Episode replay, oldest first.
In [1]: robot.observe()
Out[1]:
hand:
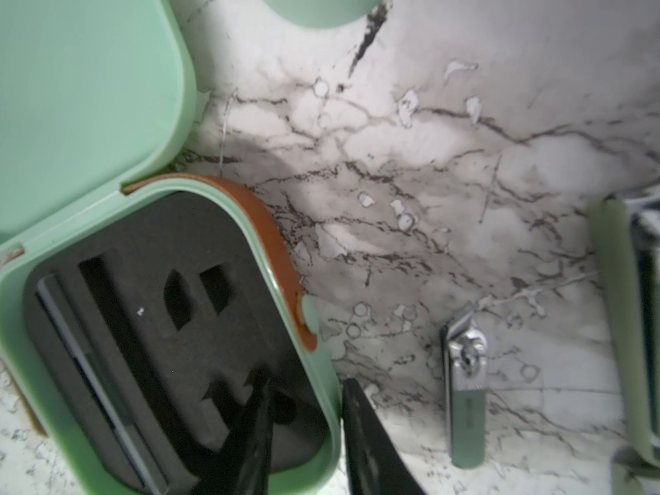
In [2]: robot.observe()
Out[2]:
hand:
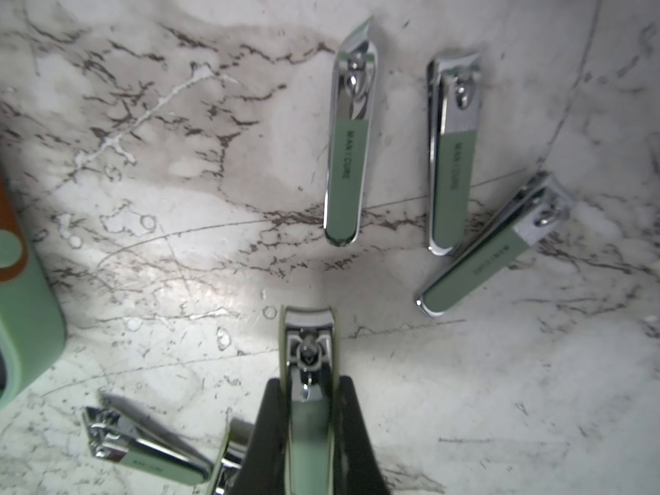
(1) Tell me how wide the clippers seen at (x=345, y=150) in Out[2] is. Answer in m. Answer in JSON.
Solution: {"value_m": 0.012}
